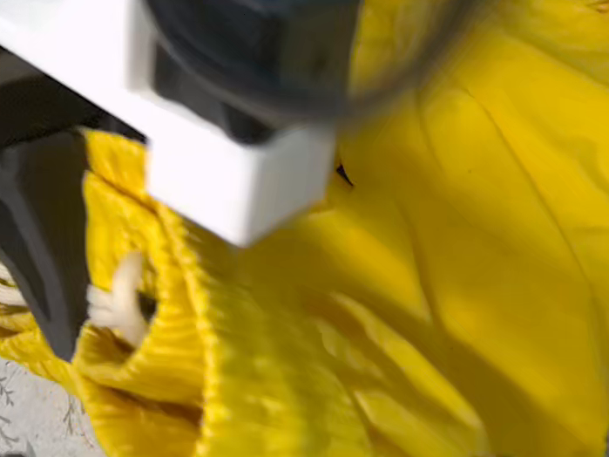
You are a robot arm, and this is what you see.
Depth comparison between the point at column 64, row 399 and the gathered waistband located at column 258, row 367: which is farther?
The point at column 64, row 399
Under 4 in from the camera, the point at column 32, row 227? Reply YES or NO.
NO
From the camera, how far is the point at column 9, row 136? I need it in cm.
About 14.2 cm
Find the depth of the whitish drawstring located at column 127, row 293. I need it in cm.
About 15.6 cm
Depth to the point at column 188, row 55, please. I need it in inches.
About 3.9 in
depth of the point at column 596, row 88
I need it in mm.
About 367 mm
